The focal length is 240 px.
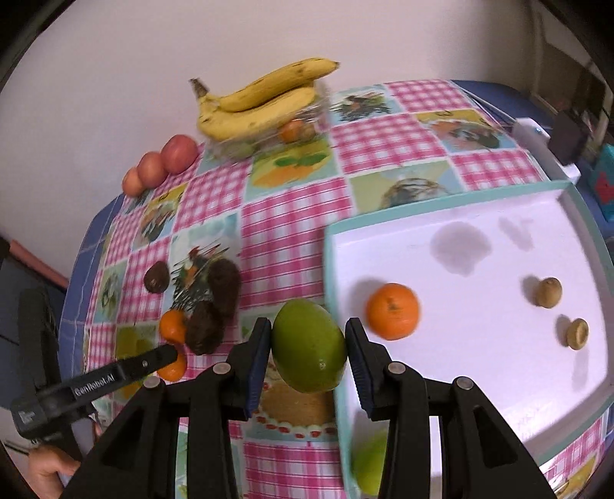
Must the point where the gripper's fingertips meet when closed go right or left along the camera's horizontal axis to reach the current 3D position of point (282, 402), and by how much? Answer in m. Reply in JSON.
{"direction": "left", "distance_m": 0.019}

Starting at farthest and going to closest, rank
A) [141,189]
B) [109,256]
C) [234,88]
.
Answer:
[141,189]
[109,256]
[234,88]

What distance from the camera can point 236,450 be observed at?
0.151 meters

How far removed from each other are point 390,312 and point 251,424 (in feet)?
0.473

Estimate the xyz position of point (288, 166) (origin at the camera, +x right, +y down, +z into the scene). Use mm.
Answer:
(-21, -117, 270)

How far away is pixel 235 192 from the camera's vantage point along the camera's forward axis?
10.93 inches

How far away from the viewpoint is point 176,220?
30.4 centimetres

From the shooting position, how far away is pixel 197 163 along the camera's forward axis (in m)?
0.379

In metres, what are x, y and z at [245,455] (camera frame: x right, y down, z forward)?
(-0.052, 0.165, 0.147)

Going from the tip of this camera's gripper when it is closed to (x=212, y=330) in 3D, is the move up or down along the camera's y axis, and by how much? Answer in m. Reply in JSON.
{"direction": "down", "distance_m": 0.021}

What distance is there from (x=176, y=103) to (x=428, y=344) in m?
0.539

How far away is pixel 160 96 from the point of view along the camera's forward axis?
0.307m

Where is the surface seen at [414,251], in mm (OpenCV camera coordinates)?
(88, -10, 178)

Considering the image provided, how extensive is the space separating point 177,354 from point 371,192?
23.9cm

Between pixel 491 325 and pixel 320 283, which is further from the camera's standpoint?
pixel 320 283

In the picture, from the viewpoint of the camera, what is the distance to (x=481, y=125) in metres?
0.214

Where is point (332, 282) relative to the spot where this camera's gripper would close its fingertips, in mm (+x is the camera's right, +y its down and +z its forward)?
(18, -23, 41)

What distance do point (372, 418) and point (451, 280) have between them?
0.135m

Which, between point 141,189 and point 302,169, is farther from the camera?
point 141,189

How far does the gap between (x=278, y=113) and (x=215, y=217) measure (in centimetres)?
15.2

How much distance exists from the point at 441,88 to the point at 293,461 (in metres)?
0.528

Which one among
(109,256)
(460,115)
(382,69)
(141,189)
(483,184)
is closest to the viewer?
(483,184)

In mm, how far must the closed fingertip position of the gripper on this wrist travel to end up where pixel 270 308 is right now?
78

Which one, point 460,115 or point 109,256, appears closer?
point 460,115

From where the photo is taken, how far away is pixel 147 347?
0.753 feet

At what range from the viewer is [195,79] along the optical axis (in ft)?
0.753

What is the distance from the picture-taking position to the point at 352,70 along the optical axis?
0.983 feet
